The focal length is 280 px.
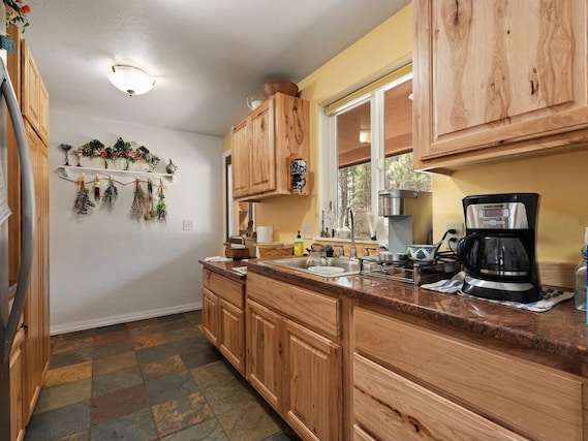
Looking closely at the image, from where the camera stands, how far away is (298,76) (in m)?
2.31

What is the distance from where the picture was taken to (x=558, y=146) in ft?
2.92

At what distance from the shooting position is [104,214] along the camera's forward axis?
10.2ft

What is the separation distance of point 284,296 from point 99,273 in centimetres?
272

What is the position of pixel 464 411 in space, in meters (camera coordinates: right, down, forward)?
(0.46, 0.51, 0.78)

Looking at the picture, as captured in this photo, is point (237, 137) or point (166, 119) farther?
point (166, 119)

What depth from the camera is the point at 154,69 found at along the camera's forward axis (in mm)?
2152

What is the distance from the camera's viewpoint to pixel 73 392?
183 centimetres

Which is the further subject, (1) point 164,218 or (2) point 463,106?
(1) point 164,218

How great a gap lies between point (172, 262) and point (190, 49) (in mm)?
2525

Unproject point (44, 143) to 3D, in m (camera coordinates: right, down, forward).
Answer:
(-1.68, -0.52, 1.81)

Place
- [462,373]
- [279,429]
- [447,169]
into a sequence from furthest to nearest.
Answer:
1. [279,429]
2. [447,169]
3. [462,373]

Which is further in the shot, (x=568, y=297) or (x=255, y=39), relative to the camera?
(x=255, y=39)

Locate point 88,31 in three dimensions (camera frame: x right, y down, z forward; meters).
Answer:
(-1.30, -1.19, 1.70)

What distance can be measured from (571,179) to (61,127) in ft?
13.1

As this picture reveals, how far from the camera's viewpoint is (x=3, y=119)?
705 mm

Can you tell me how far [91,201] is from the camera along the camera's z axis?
9.91ft

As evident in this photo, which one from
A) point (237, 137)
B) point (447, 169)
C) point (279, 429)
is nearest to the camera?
point (447, 169)

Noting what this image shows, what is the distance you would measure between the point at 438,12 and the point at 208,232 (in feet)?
11.1

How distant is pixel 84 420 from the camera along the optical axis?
1.58 metres

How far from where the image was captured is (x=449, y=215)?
1370 millimetres

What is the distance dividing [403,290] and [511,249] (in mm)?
355

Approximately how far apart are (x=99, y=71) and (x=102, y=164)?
124 cm
